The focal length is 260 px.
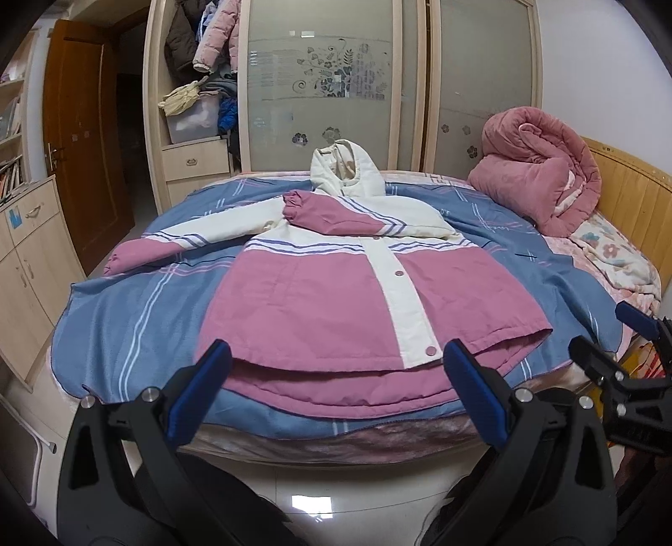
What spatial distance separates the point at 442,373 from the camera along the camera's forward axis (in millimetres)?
313

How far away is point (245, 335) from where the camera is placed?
30.3 centimetres

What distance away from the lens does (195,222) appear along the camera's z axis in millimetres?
562

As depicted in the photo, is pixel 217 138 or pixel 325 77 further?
pixel 217 138

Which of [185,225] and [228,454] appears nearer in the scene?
[228,454]

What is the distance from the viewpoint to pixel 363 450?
0.314 metres

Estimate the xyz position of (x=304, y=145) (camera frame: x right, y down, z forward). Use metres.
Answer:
(-0.165, -0.627, 1.224)

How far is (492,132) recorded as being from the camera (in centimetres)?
95.0

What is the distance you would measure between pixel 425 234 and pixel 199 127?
1.331m

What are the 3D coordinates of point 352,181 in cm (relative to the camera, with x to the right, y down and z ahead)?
(4.9, -26.5, 77.1)

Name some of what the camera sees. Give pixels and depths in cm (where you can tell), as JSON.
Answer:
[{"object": "rolled pink quilt", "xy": [542, 168], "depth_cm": 74.8}, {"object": "brown door", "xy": [80, 139]}, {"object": "blue striped bedspread", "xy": [126, 319], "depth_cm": 32.7}, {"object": "wooden headboard", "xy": [630, 189]}, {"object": "cream hood", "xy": [345, 168], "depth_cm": 85.1}]

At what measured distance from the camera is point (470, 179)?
1.212m

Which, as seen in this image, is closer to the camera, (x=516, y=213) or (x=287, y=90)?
(x=516, y=213)

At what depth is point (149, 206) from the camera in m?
2.248

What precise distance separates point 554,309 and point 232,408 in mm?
611

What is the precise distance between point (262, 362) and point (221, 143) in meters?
1.334

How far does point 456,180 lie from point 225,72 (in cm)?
143.1

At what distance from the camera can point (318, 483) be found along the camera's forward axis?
1.705 ft
